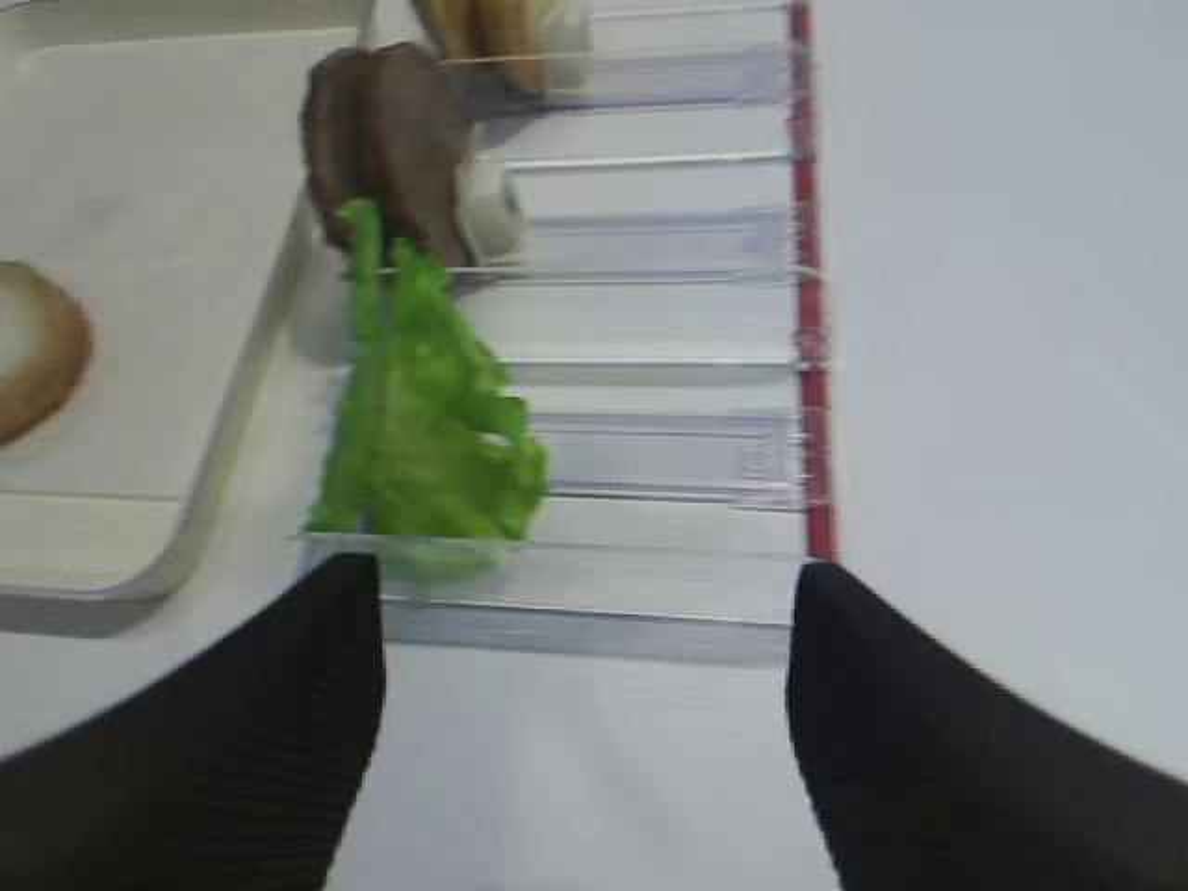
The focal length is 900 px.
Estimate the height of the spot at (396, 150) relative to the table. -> 86 mm
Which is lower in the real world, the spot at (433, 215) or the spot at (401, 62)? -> The spot at (433, 215)
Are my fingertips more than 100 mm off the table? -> Yes
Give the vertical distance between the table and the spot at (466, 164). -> 49 mm
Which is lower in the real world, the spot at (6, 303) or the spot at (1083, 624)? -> The spot at (1083, 624)
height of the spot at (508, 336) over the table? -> 0 mm
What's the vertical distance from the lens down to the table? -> 294 mm
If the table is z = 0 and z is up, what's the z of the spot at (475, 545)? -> 30 mm
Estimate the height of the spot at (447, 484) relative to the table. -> 43 mm
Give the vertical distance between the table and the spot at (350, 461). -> 62 mm
